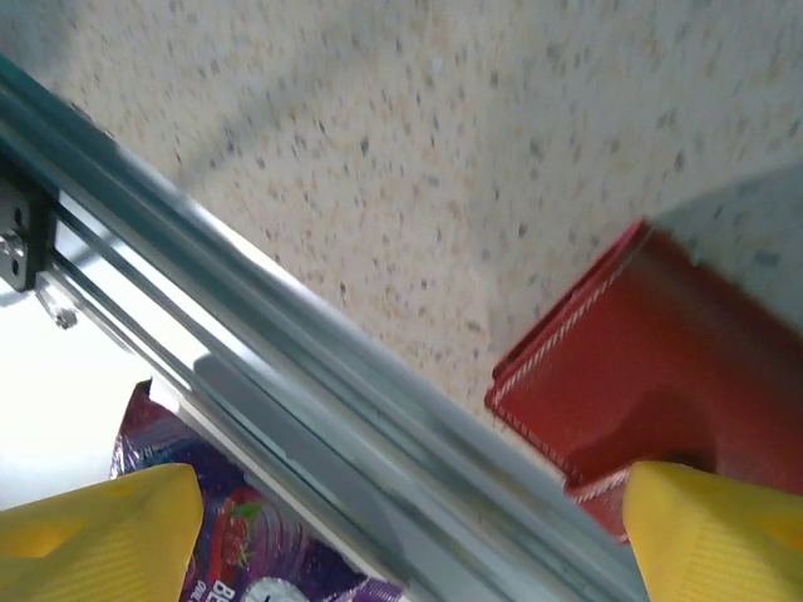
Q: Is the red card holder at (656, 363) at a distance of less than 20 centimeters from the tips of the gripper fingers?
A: Yes
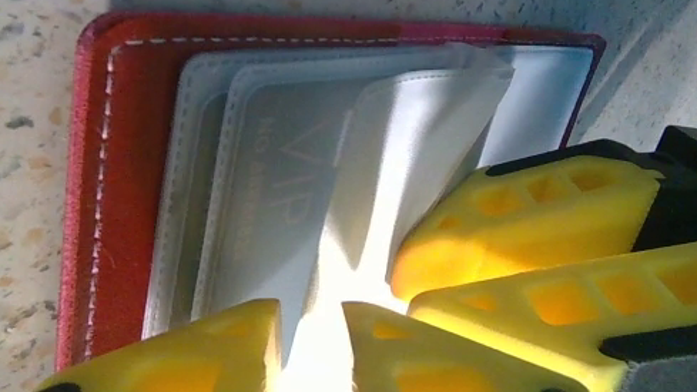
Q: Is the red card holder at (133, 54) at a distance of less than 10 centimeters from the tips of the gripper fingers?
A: Yes
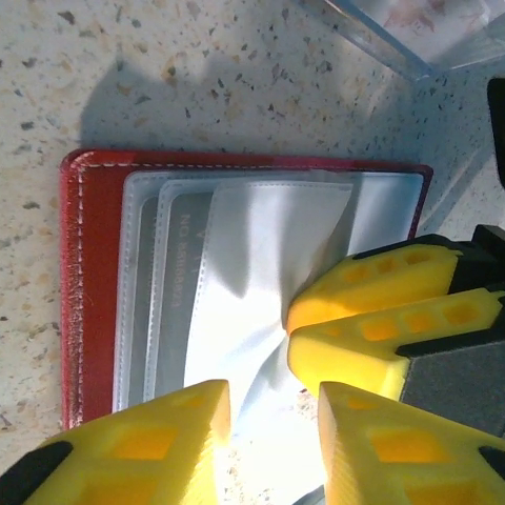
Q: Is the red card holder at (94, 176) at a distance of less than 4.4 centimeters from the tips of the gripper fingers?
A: No
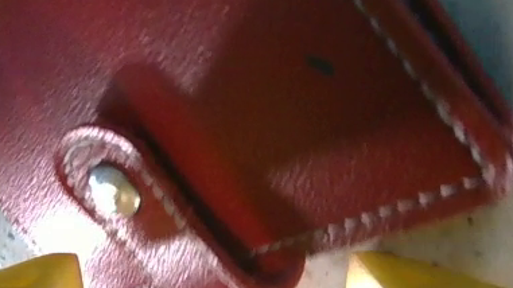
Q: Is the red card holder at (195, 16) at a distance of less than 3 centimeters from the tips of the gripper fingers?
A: No
